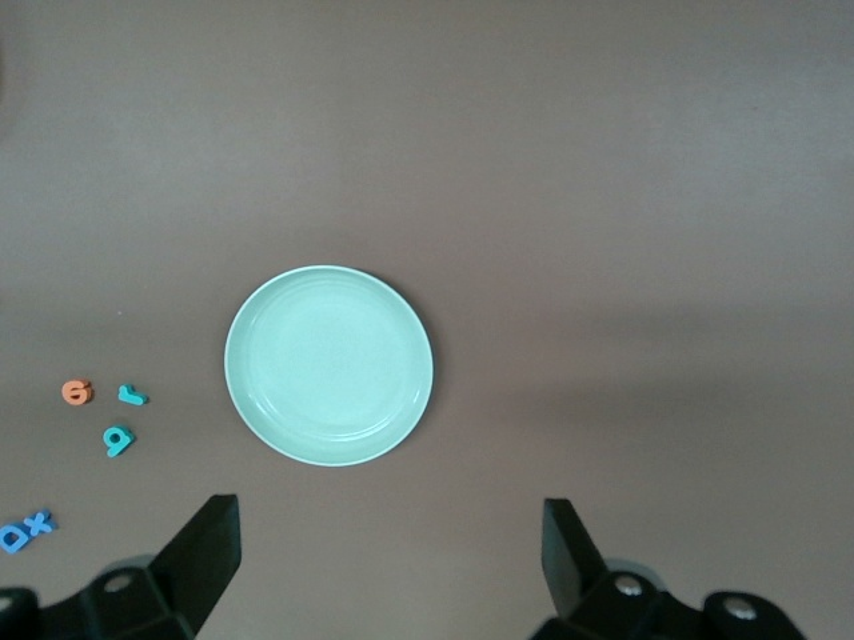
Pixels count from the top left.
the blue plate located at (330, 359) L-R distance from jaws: 0.084 m to the left
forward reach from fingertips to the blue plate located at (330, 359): 0.346 m
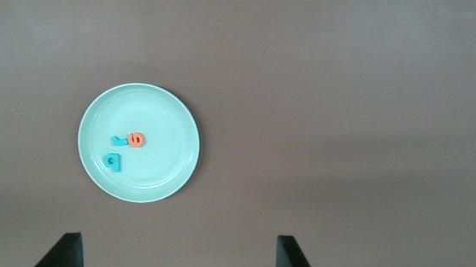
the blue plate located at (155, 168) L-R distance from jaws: 0.068 m to the left
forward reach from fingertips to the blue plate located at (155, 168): 0.394 m
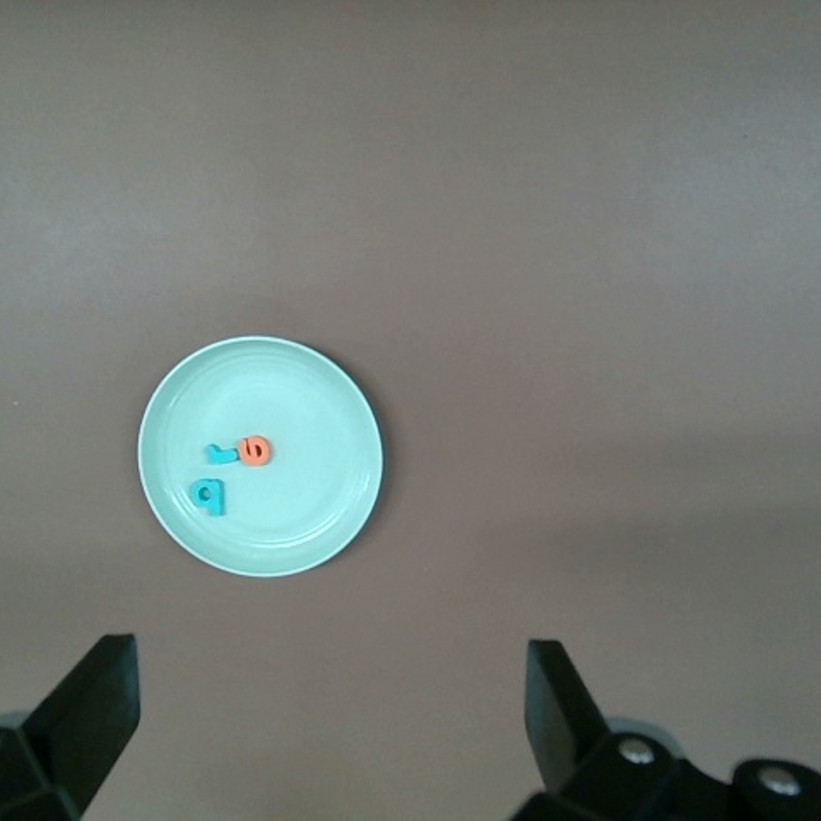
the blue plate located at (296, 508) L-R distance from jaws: 0.058 m to the left
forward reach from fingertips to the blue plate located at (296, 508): 0.390 m
